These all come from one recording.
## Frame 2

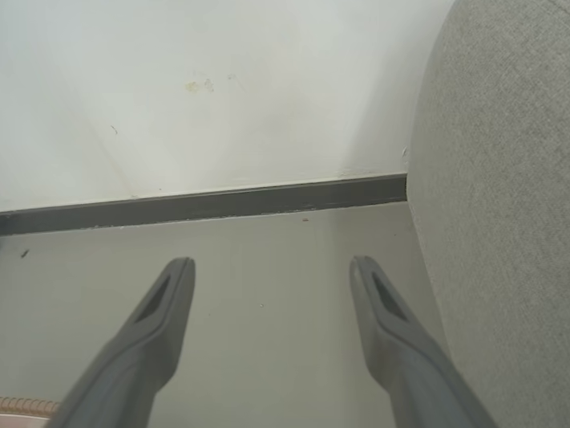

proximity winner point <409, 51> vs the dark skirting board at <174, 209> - Point <409, 51>.
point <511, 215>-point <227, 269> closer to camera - Point <511, 215>.
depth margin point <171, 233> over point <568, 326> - 0.464 m.
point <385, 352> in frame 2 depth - 0.078 m.
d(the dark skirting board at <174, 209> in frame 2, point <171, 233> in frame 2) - 0.039 m.
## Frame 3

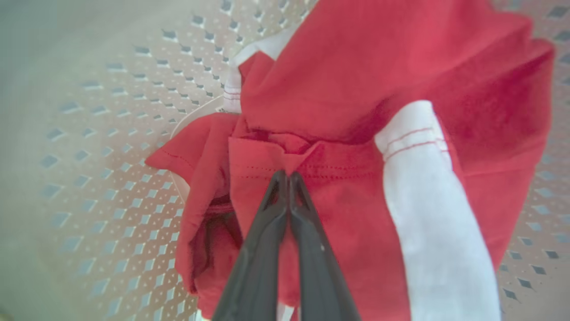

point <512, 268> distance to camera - 0.139 m.
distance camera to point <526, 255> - 0.139 m.
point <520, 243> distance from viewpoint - 0.144 m.
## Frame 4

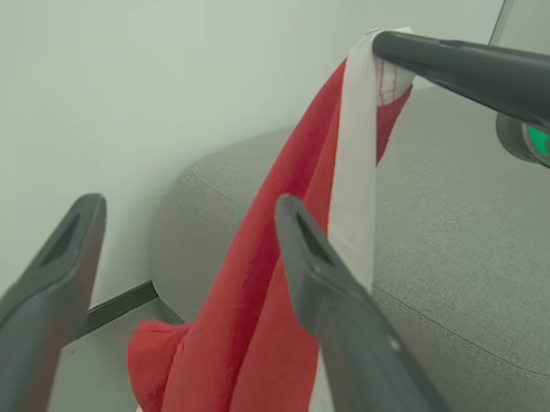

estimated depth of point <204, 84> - 0.684 m.
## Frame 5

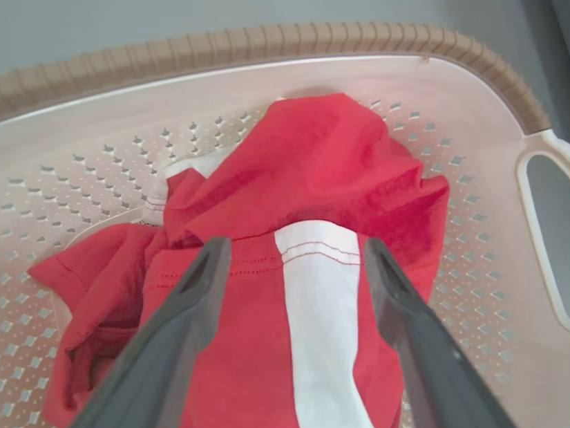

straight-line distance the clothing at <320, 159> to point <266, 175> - 0.026 m.
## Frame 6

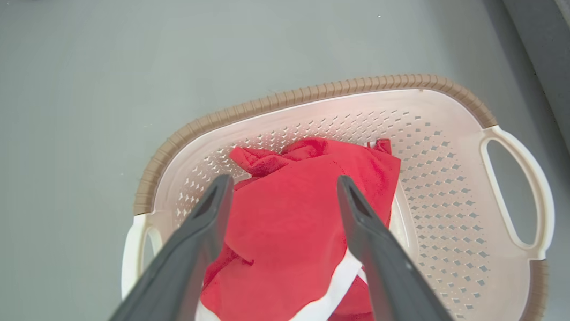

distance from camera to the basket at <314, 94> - 0.210 m.
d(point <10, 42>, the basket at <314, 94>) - 0.409 m.
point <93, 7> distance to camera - 0.349 m.
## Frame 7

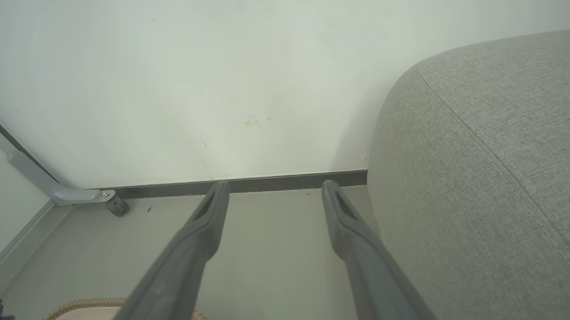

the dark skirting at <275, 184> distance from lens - 0.611 m.
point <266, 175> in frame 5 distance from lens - 0.159 m.
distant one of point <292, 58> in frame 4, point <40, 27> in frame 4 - Point <292, 58> in frame 4.
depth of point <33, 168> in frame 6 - 0.300 m.
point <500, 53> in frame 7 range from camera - 0.240 m.
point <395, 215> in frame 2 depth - 0.558 m.
